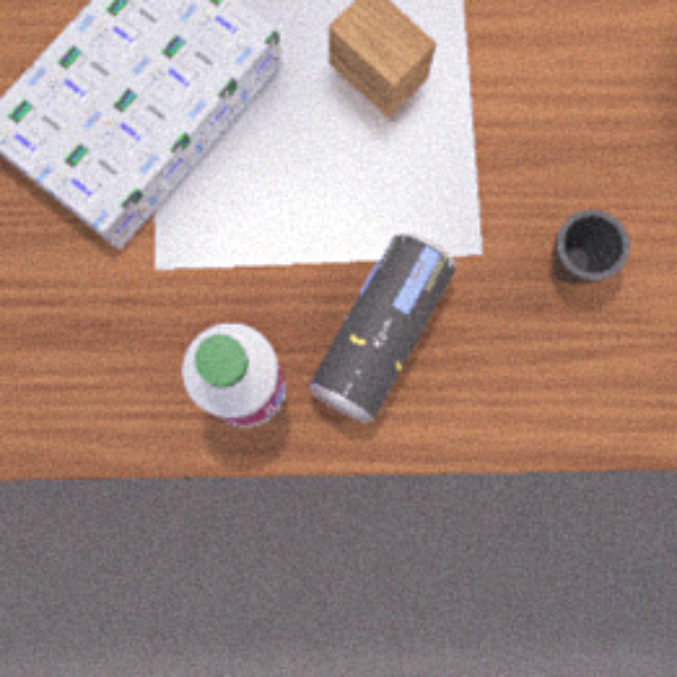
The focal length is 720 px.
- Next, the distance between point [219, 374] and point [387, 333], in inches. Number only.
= 5
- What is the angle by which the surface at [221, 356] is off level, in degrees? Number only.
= 0
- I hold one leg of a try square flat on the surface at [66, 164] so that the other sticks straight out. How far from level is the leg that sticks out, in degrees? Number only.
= 90
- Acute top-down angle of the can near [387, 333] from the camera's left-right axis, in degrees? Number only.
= 61
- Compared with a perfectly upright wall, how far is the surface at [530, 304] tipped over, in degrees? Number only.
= 90
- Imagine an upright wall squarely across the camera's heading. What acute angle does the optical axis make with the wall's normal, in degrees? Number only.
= 79
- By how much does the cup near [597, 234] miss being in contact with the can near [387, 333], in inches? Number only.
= 3
